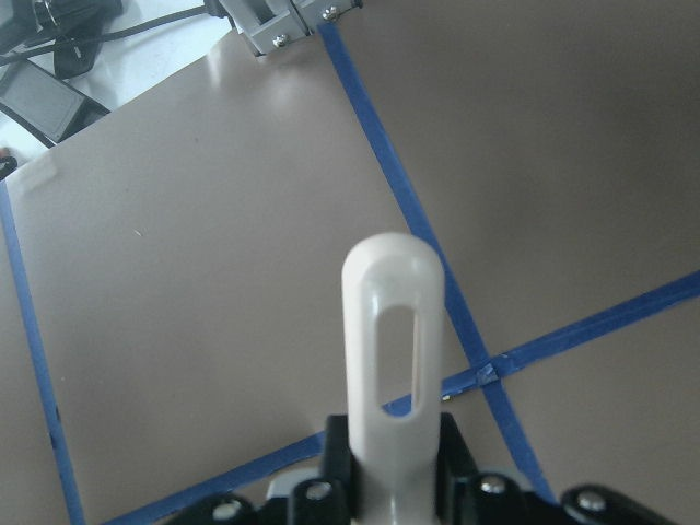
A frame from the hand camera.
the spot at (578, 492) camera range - 10.9 cm.
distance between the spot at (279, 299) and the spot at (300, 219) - 4.5 cm.
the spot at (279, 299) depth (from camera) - 27.6 cm.
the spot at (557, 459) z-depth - 22.6 cm.
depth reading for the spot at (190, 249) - 29.7 cm.
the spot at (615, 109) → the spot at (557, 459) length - 16.6 cm.
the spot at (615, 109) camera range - 24.2 cm.
